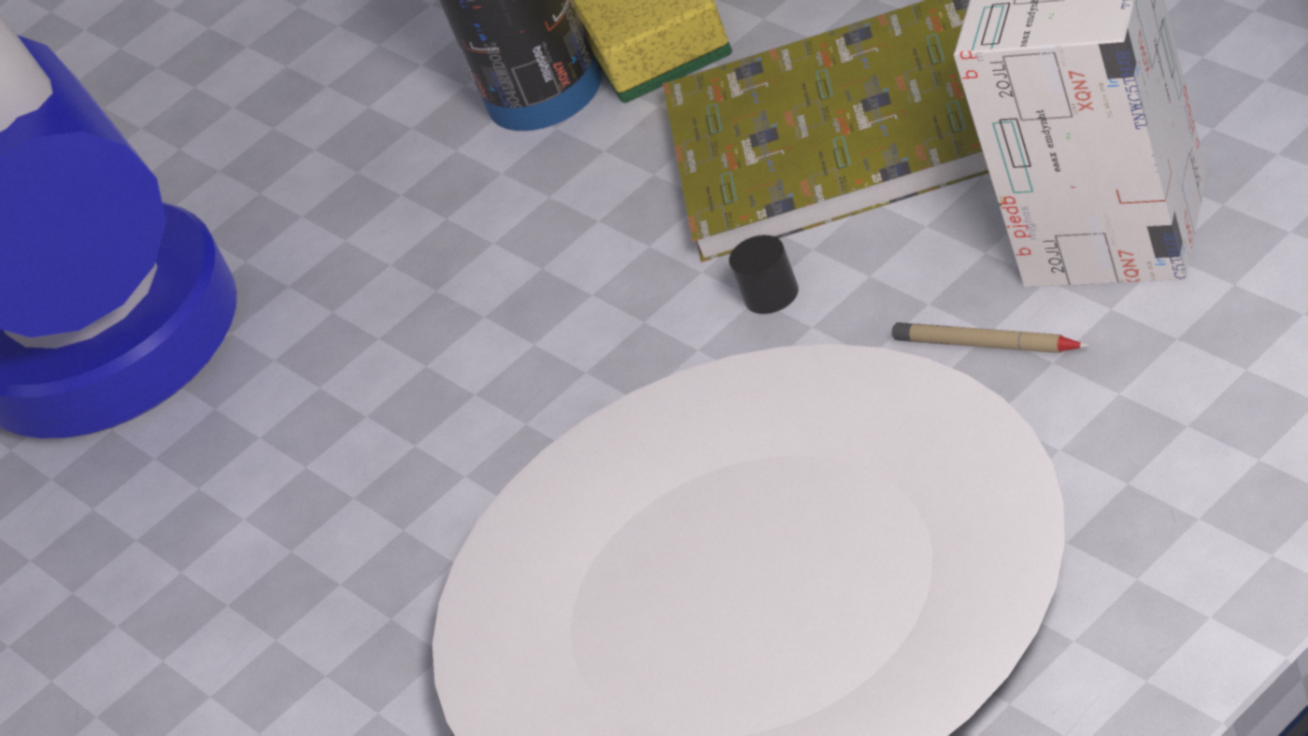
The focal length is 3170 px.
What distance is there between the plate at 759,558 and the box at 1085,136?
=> ~0.22 meters
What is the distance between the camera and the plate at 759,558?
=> ~1.28 meters
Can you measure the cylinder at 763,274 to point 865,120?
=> ~0.11 meters
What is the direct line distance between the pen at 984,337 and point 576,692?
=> ~0.23 meters
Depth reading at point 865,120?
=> ~1.45 meters
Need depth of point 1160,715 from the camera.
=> ~1.16 meters
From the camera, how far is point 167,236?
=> ~1.51 meters
